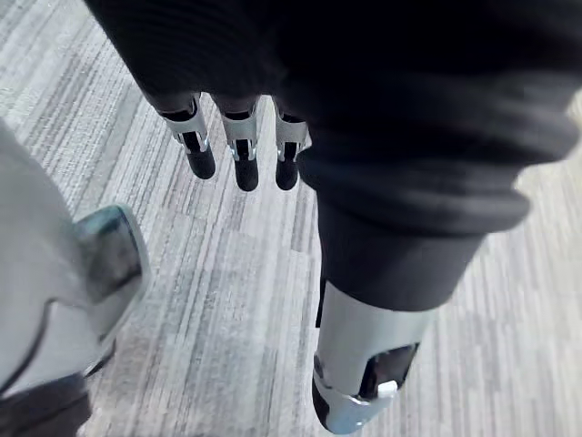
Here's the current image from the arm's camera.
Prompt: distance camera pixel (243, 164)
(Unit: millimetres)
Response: 178 millimetres

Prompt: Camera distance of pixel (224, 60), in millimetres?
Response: 73 millimetres

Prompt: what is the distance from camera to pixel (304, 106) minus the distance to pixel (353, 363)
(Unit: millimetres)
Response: -22 millimetres

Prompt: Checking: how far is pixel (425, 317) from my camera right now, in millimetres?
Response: 77 millimetres

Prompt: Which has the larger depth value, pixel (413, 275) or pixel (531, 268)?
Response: pixel (531, 268)

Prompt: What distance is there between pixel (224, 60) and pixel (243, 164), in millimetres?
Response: 106 millimetres

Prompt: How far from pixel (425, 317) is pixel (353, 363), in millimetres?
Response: 26 millimetres

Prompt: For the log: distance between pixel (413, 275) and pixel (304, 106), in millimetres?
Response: 47 millimetres

